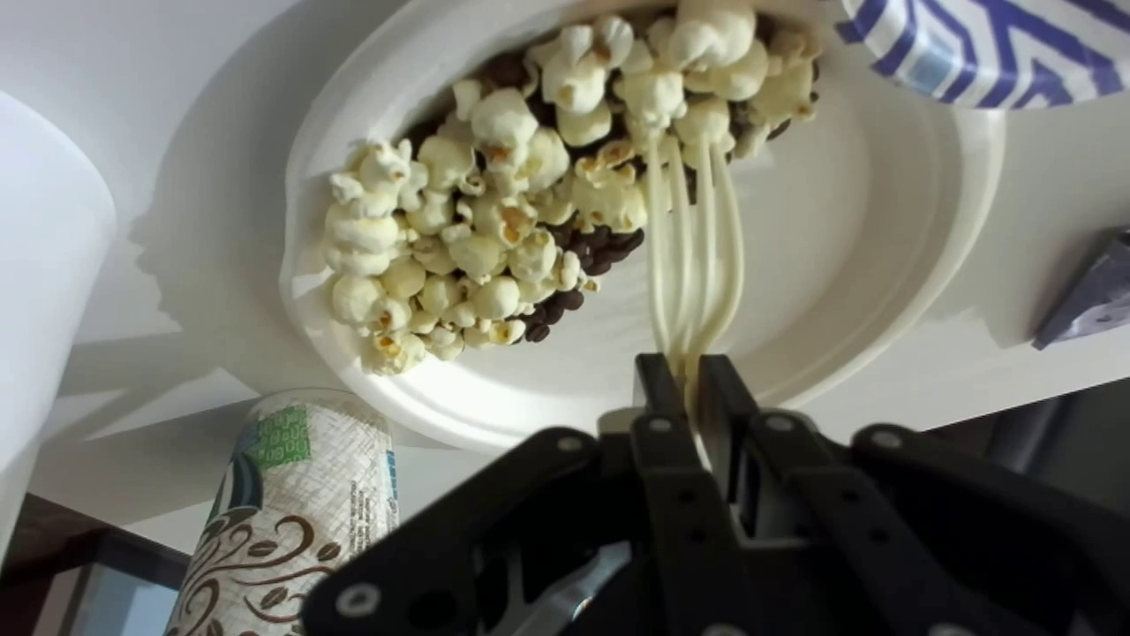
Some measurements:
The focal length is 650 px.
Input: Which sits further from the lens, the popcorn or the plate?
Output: plate
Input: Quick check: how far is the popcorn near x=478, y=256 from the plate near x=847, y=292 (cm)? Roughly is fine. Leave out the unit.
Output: 14
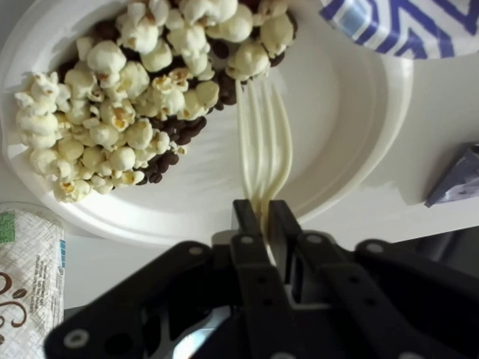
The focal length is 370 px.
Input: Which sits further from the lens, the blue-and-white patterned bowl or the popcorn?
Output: popcorn
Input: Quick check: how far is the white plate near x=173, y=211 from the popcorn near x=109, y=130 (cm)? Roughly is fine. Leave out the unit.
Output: 12
